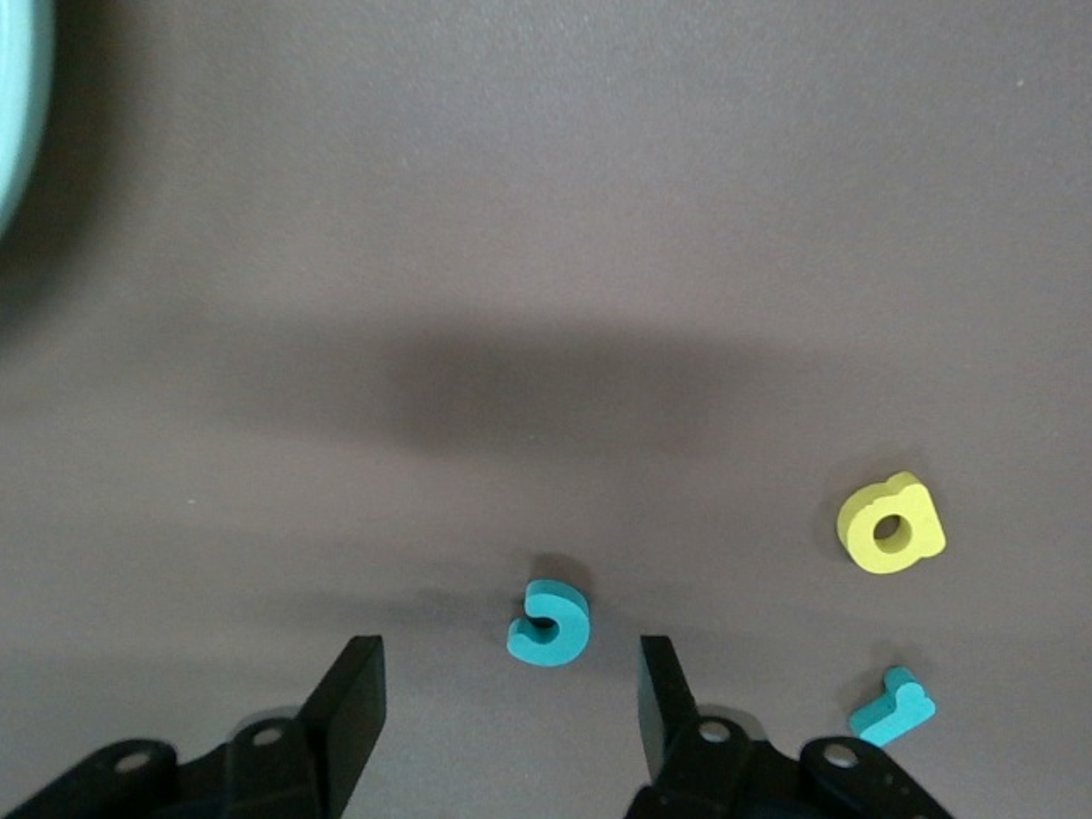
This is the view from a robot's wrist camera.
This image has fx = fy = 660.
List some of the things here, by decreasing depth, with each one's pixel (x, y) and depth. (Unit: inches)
1. light blue round object: [555, 645]; 7.3 in
2. yellow foam letter: [918, 534]; 6.9 in

